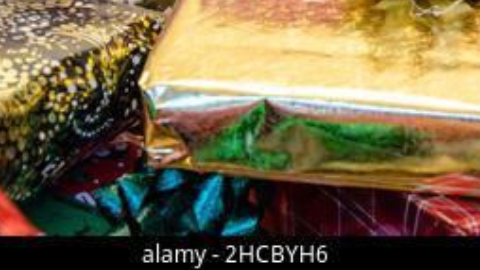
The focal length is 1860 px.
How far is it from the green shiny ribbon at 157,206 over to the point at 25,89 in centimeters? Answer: Just about 8.9 centimetres.
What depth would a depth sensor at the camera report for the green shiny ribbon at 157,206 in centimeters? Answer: Close to 90.7 centimetres.
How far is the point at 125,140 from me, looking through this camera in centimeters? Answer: Roughly 96.8 centimetres.
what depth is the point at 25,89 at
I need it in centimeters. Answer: Roughly 87.9 centimetres from the viewpoint.
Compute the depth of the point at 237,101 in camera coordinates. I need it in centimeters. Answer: About 87.4 centimetres.
